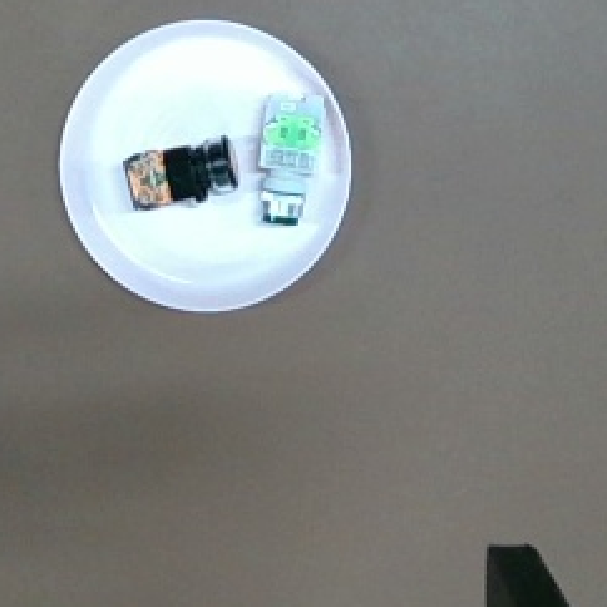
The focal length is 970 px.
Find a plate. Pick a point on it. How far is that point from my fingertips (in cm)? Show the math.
Where the fingertips would meet: pixel (200, 568), depth ~ 16.4 cm
Plate: pixel (189, 84), depth ~ 62.1 cm
Ahead = object depth - fingertip depth = 62.1 - 16.4 = 45.7 cm
Right of the fingertips ~ -3.7 cm
Down from the fingertips ~ -14.3 cm
Distance = sqrt(ahead**2 + right**2 + down**2) = sqrt(45.7**2 + (-3.7)**2 + (-14.3)**2) = 48.0 cm
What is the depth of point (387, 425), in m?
0.64
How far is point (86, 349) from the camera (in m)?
0.64
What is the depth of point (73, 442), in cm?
64.9
